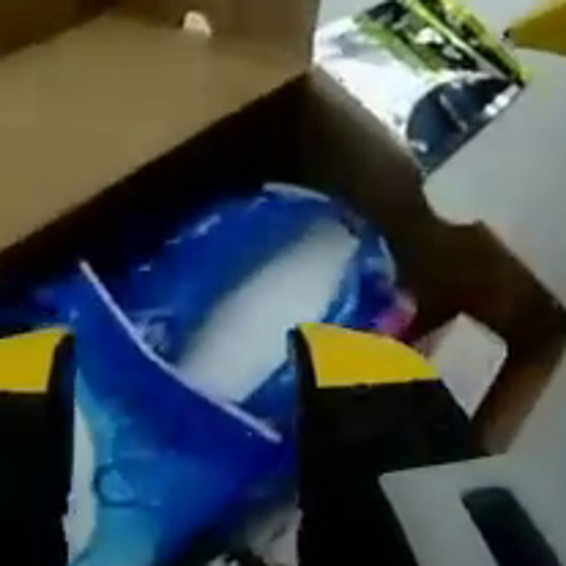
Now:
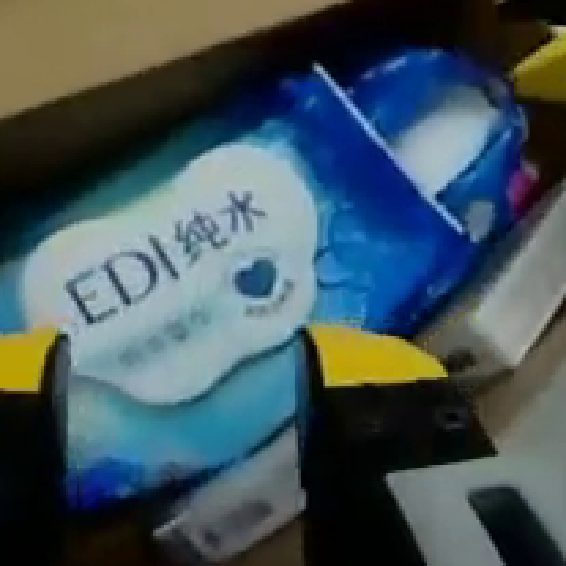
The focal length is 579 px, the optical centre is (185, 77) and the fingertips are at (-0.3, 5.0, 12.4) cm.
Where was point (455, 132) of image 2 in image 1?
[300, 284]
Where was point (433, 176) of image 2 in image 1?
[245, 372]
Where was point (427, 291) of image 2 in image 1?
[234, 502]
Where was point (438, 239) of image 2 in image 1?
[243, 452]
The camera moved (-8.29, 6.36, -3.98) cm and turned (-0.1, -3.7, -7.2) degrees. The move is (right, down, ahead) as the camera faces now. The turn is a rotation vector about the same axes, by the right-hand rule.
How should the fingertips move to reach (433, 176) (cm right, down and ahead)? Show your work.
In image 1: (245, 372)
Lens distortion: too large to triangulate
Depth by eye ≈ 23.2 cm
Right of the camera ≈ 10.7 cm
Down from the camera ≈ 4.3 cm
Offset = (right, down, depth) − fingertips = (10.7, 4.3, 23.2) − (-0.3, 5.0, 12.4) = (11.0, -0.7, 10.8) cm
Between the fingers? no
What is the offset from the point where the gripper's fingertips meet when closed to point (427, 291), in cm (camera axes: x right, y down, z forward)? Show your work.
In image 1: (234, 502)
Lens distortion: too large to triangulate
Depth by eye ≈ 19.7 cm
Right of the camera ≈ 9.3 cm
Down from the camera ≈ 8.2 cm
Offset = (right, down, depth) − fingertips = (9.3, 8.2, 19.7) − (-0.3, 5.0, 12.4) = (9.6, 3.2, 7.3) cm
Between the fingers? no
